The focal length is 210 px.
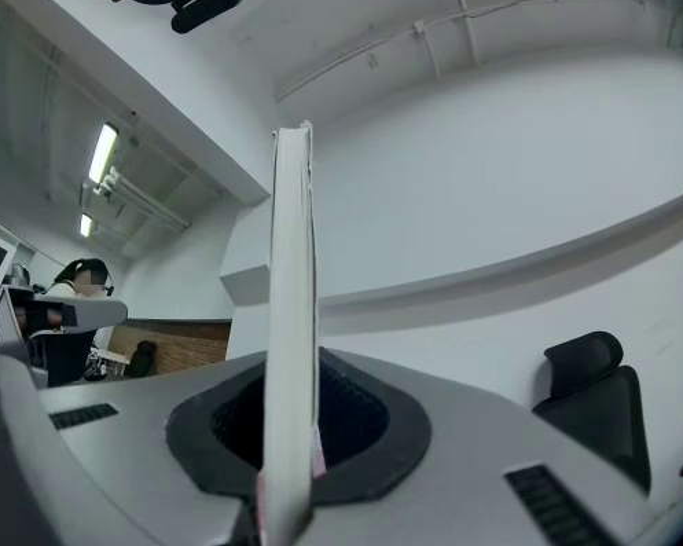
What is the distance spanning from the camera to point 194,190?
220.6 cm

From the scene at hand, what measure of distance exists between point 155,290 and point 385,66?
12.055 feet

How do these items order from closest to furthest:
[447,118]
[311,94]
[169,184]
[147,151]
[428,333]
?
[428,333] → [447,118] → [311,94] → [147,151] → [169,184]

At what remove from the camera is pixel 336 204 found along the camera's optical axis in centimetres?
117.8

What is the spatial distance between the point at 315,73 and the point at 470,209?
1583mm

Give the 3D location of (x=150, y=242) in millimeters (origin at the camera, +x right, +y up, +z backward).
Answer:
(-4109, 554, -3310)

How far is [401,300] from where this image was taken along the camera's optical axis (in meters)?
0.959

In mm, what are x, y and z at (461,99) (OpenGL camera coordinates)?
(857, 1106, -1045)

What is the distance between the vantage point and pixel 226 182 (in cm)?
107.7

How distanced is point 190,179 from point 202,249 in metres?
1.064

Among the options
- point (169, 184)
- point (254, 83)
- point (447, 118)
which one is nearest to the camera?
point (447, 118)

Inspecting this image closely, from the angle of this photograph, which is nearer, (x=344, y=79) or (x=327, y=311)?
(x=327, y=311)

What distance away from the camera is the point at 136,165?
1.808m

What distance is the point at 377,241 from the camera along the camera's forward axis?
95.7 cm

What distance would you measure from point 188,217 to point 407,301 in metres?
3.275

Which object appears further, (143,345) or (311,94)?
(143,345)

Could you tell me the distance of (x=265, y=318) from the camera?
1.036 meters

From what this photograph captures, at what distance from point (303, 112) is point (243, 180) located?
104.6 cm

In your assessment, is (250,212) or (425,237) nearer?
(425,237)

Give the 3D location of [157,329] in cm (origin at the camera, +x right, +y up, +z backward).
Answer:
(-231.5, -81.4, -202.2)

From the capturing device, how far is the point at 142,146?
1.583m

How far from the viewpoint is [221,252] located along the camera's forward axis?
1.659 metres

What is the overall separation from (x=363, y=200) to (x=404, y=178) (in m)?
0.249
